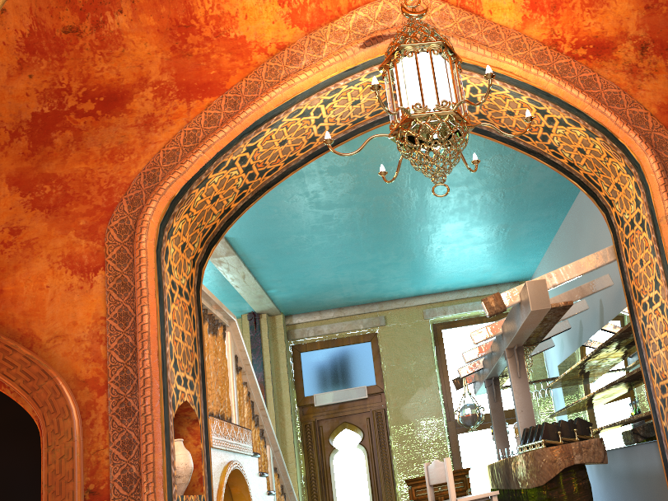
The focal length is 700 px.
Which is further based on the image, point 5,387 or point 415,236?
point 415,236

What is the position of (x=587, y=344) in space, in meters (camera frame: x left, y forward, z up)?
(-3.42, 9.05, -1.28)

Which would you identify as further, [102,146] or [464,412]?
[464,412]

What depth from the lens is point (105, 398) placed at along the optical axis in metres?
4.88

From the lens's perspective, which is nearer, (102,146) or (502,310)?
(102,146)

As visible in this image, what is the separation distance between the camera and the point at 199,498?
535 centimetres

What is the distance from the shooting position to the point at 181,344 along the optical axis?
548 cm

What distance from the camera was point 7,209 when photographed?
5368 millimetres

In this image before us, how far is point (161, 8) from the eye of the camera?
18.2 feet

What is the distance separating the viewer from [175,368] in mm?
5257

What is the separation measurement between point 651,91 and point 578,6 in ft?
3.00

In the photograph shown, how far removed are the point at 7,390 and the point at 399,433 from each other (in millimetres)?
8101

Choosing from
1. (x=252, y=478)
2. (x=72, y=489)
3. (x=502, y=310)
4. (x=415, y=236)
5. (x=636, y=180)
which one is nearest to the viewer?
(x=72, y=489)

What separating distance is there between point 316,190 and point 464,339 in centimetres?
570

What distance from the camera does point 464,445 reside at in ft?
39.3

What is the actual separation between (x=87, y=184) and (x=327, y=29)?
1.99 meters

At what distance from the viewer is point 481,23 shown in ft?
17.8

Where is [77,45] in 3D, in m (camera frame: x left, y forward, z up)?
(1.79, 5.64, 1.45)

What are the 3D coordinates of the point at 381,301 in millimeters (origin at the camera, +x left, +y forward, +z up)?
(-871, 12797, -914)

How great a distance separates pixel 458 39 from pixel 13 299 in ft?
11.5

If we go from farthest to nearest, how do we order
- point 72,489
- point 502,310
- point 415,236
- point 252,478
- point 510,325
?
point 415,236
point 252,478
point 510,325
point 502,310
point 72,489

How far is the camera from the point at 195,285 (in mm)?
6102

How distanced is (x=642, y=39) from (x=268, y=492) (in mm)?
5802
